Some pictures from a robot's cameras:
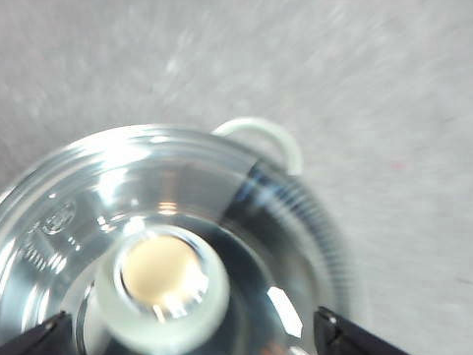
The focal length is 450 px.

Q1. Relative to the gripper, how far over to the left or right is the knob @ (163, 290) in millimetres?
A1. Left by 14mm

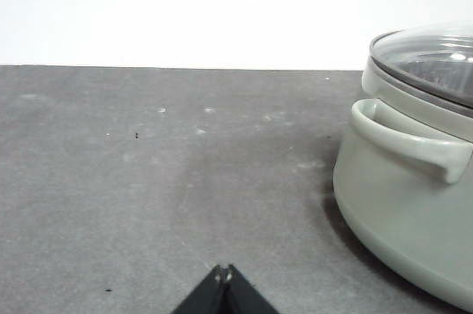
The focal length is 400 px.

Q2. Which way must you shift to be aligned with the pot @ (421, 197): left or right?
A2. Right

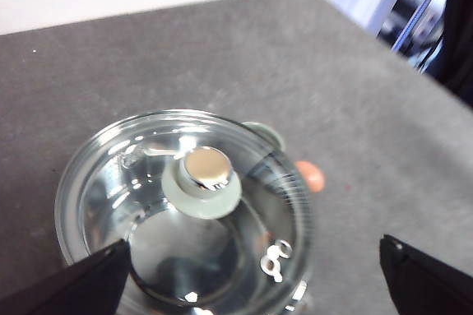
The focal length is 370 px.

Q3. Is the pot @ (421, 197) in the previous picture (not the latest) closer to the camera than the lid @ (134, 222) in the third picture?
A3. Yes

